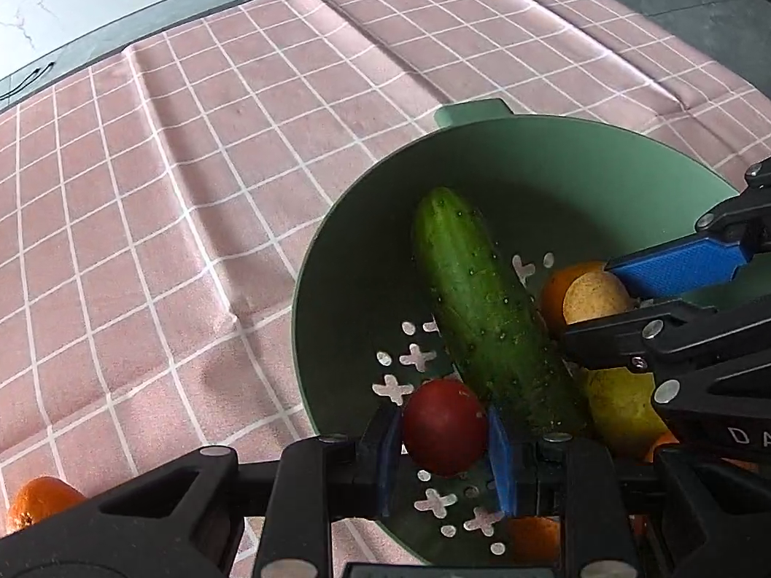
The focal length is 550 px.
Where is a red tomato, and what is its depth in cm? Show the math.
Position in the image: (446, 423)
Edge pixels: (444, 379), (444, 476)
Span in pixels = 476 − 379 = 97 px
Physical span ≈ 2.8 cm
Distance = focal length × physical span / span in pixels = 550 × 2.8 / 97 = 15.9 cm
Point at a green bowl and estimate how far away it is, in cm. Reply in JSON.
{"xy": [563, 189], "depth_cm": 24.8}
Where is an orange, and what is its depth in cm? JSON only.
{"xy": [40, 498], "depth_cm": 16.0}
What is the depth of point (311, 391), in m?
0.154
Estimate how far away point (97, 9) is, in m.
1.152
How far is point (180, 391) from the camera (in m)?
0.227
